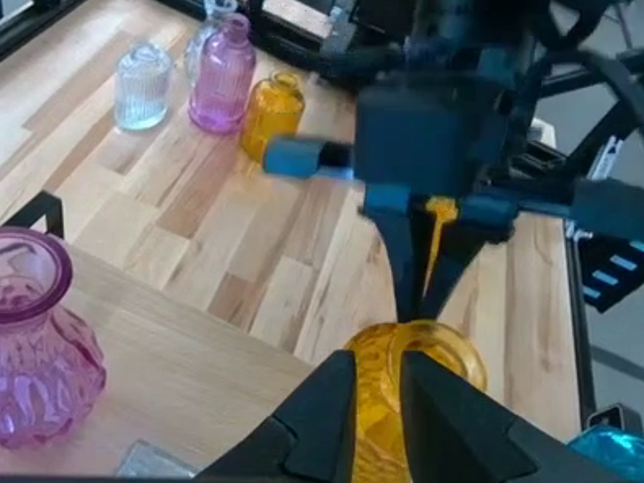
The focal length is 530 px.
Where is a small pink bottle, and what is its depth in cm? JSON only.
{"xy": [229, 54], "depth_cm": 56.5}
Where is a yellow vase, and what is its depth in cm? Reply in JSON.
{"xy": [276, 98], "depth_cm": 57.8}
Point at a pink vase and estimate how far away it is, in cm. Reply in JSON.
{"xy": [26, 374], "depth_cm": 19.3}
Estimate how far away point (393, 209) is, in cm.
25.1
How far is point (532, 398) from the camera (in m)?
0.56
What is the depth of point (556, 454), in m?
0.06
